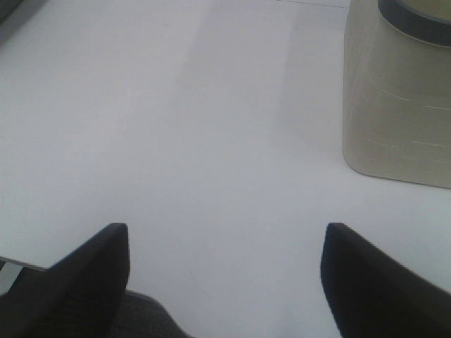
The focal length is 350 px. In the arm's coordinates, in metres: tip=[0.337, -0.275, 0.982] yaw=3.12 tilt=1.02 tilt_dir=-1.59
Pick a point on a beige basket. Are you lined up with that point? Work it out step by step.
Beige basket: pixel (394, 105)
Going straight down, the gripper lands: below the picture
Offset right in the picture ≈ 0.157 m
Offset up in the picture ≈ 0.183 m
Picture right, in the arm's axes = (cos(yaw), sin(yaw)) = (cos(3.12), sin(3.12)) = (-1.000, 0.022)
Picture up, in the arm's axes = (-sin(yaw), cos(yaw)) = (-0.022, -1.000)
Move = offset right × picture right + offset up × picture up = 0.157 × (-1.000, 0.022) + 0.183 × (-0.022, -1.000) = (-0.161, -0.180) m
New position = tip + move = (0.337, -0.275) + (-0.161, -0.180) = (0.176, -0.455) m
Length of the move = √((-0.161)² + (-0.180)²) = 0.241 m
Lined up (within 0.02 m)? 0.241 ≥ 0.02, so no
